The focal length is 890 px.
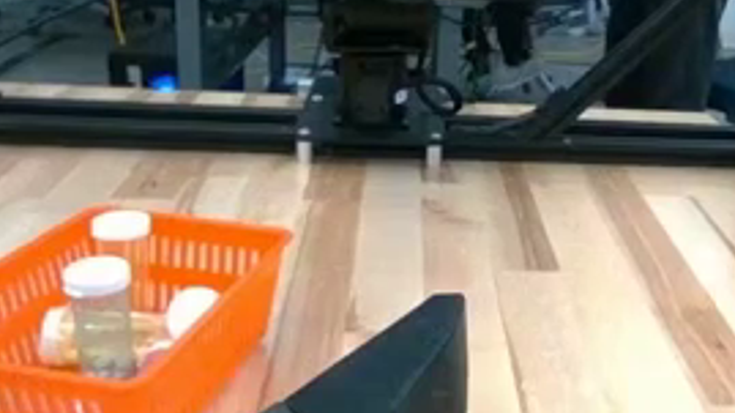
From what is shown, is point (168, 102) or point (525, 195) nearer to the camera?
point (525, 195)

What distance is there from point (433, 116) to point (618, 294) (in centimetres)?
28.5

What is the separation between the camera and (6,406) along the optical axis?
36.3 centimetres

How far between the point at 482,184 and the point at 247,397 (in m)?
0.321

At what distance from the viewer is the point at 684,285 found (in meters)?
0.537

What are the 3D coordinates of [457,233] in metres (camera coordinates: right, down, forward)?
(0.063, 0.019, 0.609)

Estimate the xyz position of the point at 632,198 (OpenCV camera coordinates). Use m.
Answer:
(0.209, -0.006, 0.677)

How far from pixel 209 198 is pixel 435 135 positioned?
19.0 centimetres

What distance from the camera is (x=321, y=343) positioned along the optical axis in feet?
1.559

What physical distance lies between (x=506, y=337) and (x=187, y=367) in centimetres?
17.7

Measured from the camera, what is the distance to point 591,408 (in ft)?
1.363

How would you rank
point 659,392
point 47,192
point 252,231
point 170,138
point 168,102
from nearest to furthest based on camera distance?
point 659,392 < point 252,231 < point 47,192 < point 170,138 < point 168,102

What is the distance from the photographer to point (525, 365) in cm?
45.4

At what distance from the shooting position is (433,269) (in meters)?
0.559

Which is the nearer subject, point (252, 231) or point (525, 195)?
point (252, 231)

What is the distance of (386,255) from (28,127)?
360 mm

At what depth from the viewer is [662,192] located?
0.691 metres

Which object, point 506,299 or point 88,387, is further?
point 506,299

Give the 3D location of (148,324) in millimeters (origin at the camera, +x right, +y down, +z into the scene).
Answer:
(-99, 55, 445)

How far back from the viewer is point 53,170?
713 millimetres

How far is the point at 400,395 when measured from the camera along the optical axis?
3.09 inches

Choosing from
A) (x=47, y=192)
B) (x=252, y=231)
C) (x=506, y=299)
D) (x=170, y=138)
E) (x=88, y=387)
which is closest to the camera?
(x=88, y=387)

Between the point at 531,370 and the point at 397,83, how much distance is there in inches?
13.79
